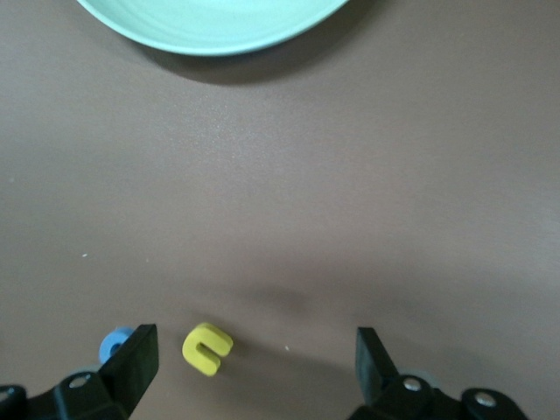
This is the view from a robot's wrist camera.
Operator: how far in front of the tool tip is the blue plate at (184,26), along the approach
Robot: Roughly 4.0 centimetres.
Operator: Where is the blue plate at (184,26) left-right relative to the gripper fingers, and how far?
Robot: Left 4.3 centimetres.
